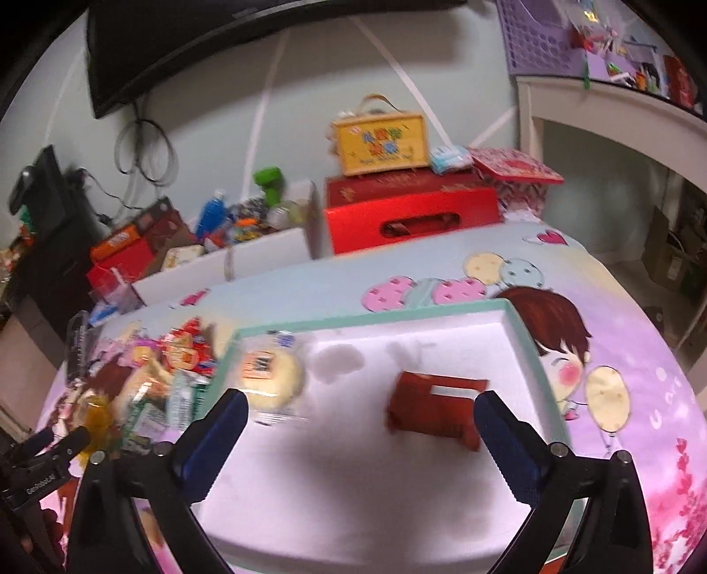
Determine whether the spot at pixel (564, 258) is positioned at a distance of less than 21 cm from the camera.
no
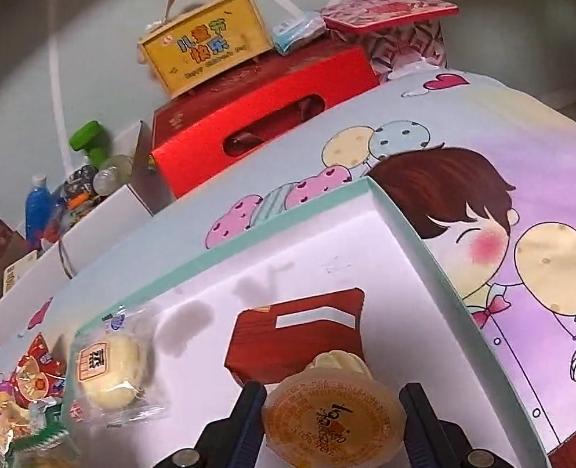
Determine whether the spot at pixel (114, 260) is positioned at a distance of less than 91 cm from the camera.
yes
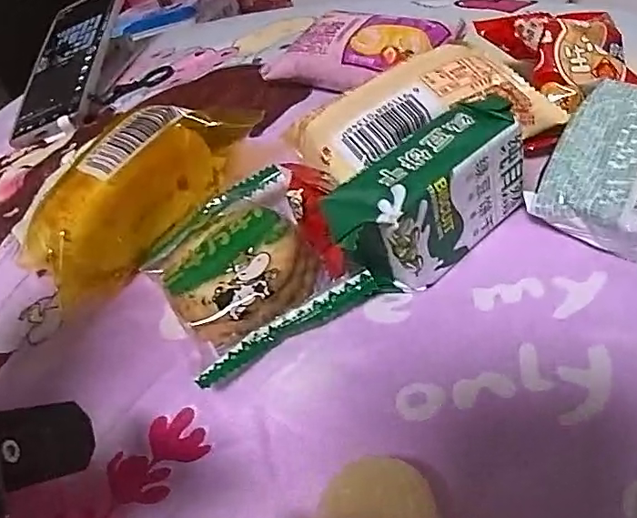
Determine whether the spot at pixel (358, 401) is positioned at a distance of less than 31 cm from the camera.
yes
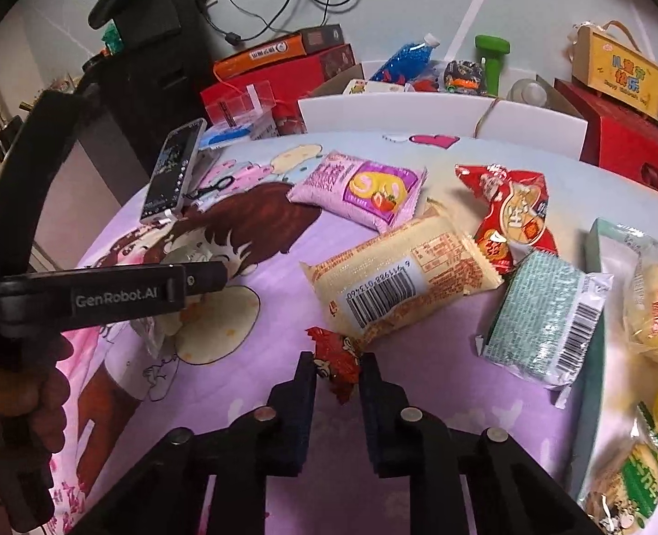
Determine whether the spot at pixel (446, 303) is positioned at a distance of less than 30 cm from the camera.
yes
